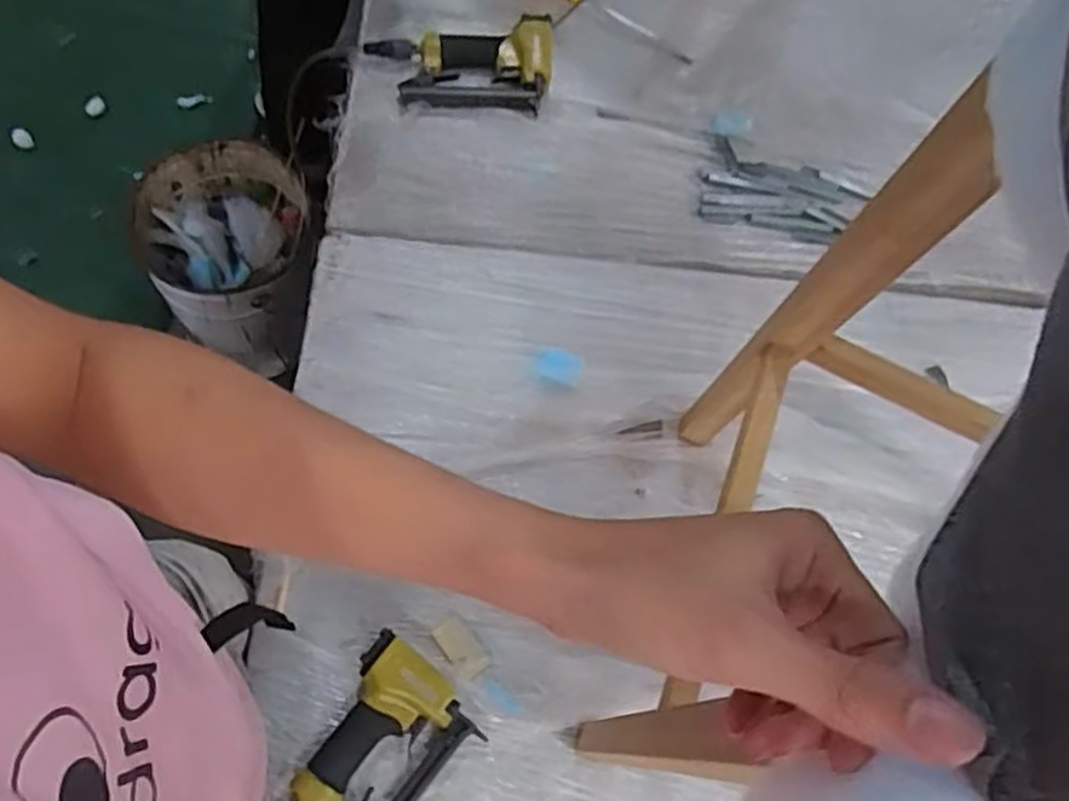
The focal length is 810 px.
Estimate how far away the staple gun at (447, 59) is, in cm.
101.9
